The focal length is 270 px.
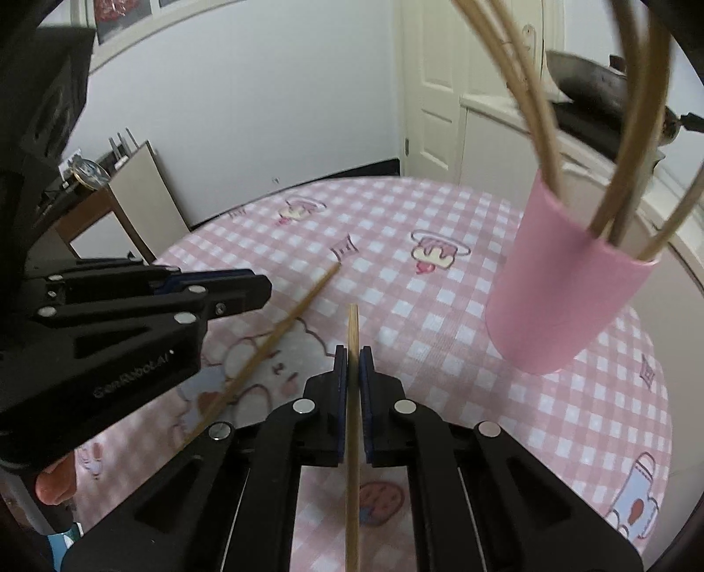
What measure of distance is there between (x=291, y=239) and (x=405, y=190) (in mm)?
138

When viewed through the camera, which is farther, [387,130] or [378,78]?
[387,130]

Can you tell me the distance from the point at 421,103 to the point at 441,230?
4.312 ft

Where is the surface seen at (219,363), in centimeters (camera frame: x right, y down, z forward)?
(-9.3, 5.5, 17.4)

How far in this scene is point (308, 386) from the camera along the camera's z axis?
0.308 feet

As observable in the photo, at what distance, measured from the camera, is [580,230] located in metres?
0.075

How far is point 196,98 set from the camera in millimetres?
924

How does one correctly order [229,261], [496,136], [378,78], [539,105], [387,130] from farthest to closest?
1. [387,130]
2. [378,78]
3. [496,136]
4. [229,261]
5. [539,105]

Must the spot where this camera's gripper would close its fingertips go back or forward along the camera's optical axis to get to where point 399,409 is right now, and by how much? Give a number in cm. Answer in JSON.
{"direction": "back", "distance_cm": 5.0}

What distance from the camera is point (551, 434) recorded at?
11.5cm

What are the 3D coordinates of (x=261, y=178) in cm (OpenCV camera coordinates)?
(-50.4, -61.3, 140.0)

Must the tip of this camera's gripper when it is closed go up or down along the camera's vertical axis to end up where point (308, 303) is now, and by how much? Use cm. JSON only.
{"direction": "up", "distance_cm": 2.5}

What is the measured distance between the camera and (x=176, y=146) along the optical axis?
1044 mm

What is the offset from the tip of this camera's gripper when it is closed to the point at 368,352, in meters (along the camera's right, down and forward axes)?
(0.007, -0.008, -0.012)

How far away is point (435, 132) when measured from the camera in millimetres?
1173

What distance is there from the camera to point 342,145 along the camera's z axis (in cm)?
143.3

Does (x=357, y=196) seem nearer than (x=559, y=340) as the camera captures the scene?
No

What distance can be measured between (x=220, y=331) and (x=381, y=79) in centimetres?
156.6

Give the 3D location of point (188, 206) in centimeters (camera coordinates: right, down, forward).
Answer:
(-92.0, -46.1, 130.5)

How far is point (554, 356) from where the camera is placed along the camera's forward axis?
0.124 meters

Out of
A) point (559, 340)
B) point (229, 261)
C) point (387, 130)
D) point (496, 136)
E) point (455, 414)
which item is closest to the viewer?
point (559, 340)

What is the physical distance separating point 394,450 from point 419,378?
3.65 inches

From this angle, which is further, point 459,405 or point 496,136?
point 496,136

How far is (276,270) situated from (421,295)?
0.121m

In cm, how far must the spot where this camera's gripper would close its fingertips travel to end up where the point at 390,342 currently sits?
5.1

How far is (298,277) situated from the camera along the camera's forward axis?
0.219 metres

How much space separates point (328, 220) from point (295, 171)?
4.453ft
